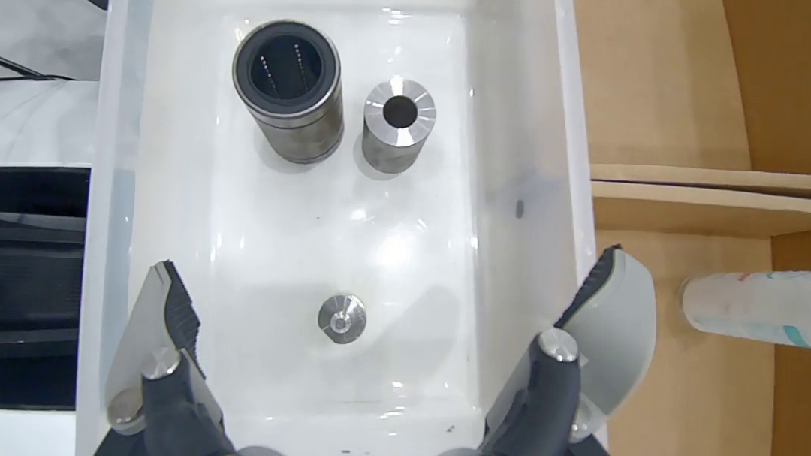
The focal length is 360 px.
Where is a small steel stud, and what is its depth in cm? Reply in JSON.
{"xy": [342, 318], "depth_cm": 17.9}
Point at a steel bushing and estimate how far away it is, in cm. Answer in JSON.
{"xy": [398, 124], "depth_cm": 19.5}
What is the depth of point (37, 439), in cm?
41.6
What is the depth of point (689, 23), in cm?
25.5
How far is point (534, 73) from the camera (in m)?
0.169
